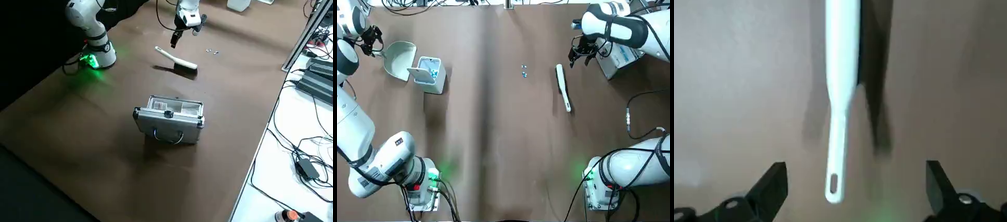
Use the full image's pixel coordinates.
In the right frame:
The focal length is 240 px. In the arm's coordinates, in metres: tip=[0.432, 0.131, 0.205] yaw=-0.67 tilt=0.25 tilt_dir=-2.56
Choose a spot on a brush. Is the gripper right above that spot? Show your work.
Brush: at (840, 79)
Where the gripper would land: (876, 69)
Gap right in the picture ≈ -0.041 m
Gap up in the picture ≈ 0.005 m (measured parallel to the ground, though from here the point appears below the landing spot)
Picture right, in the arm's axes = (cos(yaw), sin(yaw)) = (cos(-0.67), sin(-0.67)) = (0.784, -0.621)
Picture up, in the arm's axes = (-sin(yaw), cos(yaw)) = (0.621, 0.784)
Move = gap right × picture right + gap up × picture up = -0.041 × (0.784, -0.621) + 0.005 × (0.621, 0.784) = (-0.029, 0.029) m
New position = tip + move = (0.432, 0.131) + (-0.029, 0.029) = (0.403, 0.160) m
Length of the move = √((-0.029)² + 0.029²) = 0.041 m
Lined up (within 0.02 m)? 0.041 ≥ 0.02, so no
